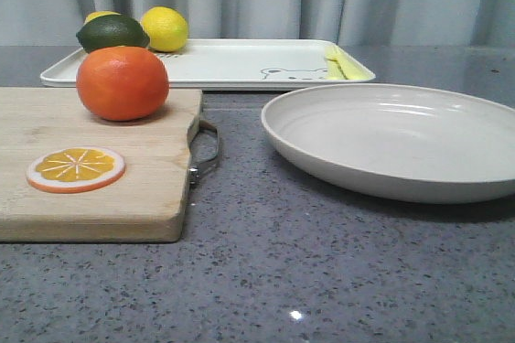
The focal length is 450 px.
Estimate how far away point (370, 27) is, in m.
0.767
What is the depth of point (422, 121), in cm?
39.4
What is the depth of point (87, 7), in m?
0.799
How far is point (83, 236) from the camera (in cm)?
23.2
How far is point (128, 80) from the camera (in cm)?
33.1
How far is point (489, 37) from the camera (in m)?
0.835
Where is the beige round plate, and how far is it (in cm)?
(466, 139), 35.6 cm
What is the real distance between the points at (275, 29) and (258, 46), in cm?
5.6
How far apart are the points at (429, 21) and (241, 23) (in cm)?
32.7
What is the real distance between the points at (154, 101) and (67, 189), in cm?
12.2
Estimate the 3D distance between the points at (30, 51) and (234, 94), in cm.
44.5
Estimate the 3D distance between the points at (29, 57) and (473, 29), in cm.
75.7
